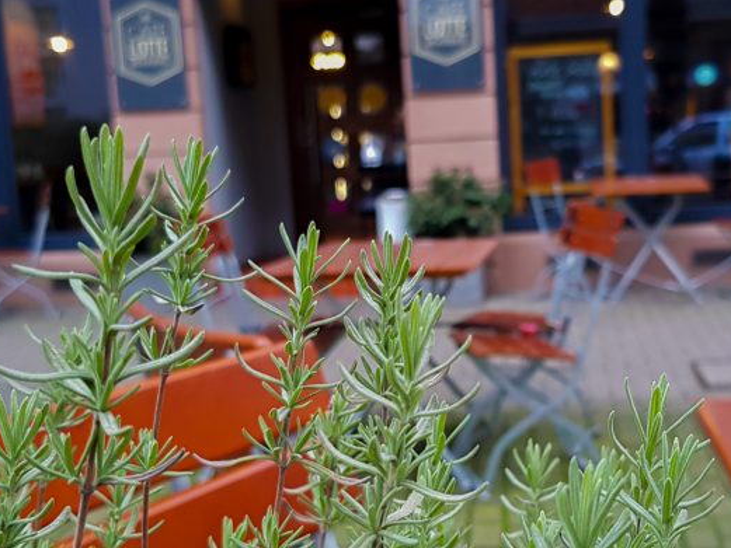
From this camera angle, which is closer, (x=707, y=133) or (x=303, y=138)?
(x=707, y=133)

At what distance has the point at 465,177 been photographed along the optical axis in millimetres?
9380

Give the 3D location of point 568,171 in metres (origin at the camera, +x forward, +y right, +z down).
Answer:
(9.84, 1.84, -0.92)

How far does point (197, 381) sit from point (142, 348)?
1.02 m

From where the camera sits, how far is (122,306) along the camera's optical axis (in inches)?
29.5

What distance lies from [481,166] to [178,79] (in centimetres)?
275

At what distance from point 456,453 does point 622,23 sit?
6.09 m

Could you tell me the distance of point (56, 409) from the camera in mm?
873

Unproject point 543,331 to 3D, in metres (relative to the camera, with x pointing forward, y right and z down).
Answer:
(4.80, 0.79, 0.25)

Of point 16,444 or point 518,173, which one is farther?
point 518,173

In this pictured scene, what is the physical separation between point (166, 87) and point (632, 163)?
416 centimetres

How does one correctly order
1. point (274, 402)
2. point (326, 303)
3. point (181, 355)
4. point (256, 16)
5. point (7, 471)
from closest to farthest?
point (181, 355) → point (7, 471) → point (274, 402) → point (326, 303) → point (256, 16)

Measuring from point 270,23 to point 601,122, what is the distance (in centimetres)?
512

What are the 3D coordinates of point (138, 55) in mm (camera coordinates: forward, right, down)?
(9760, -1972, -1904)

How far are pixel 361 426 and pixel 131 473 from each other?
19cm

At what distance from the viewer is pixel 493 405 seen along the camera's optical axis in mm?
4994

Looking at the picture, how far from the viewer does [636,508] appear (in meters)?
0.79

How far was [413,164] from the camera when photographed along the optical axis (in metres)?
9.64

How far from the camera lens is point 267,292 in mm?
4939

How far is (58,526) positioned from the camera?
0.85m

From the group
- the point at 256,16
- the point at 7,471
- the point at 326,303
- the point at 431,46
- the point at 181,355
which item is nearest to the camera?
the point at 181,355

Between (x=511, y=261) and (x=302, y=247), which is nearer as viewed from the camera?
(x=302, y=247)

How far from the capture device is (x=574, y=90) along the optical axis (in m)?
9.73
